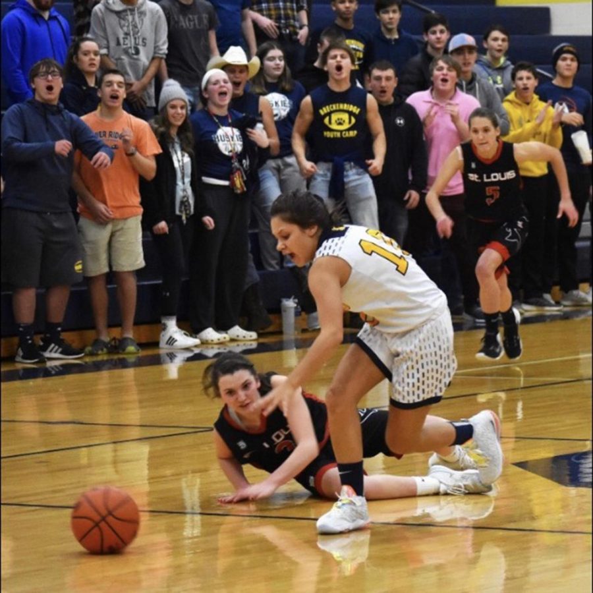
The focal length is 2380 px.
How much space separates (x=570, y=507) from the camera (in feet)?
31.4

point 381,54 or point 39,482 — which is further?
point 381,54

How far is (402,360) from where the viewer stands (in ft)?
30.4

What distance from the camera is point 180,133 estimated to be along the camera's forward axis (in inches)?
712

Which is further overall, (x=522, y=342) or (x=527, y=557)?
(x=522, y=342)

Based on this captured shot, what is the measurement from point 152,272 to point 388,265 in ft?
34.8

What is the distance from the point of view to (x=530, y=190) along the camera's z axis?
71.2ft

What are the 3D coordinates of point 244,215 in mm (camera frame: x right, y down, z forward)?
(-414, -637, 18786)

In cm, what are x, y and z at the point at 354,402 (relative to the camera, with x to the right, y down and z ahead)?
(23, 41, 925)

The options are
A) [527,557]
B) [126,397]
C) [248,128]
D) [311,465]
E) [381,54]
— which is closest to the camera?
[527,557]

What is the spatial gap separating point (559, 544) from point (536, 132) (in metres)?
13.4

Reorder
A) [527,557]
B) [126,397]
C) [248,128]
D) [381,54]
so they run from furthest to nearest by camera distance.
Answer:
[381,54], [248,128], [126,397], [527,557]

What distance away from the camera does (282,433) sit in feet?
32.9

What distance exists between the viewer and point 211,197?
60.8 ft

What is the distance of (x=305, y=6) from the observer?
70.6 feet

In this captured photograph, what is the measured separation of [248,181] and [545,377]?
3844mm

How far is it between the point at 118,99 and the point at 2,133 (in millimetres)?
988

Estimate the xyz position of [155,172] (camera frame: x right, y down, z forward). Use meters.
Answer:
(-1.06, -0.93, 18.00)

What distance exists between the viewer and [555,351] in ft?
59.0

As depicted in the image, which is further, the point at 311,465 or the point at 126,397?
the point at 126,397

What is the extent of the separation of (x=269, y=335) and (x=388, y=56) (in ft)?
12.0

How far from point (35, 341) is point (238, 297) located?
187 centimetres

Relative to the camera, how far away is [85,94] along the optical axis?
17.9 m
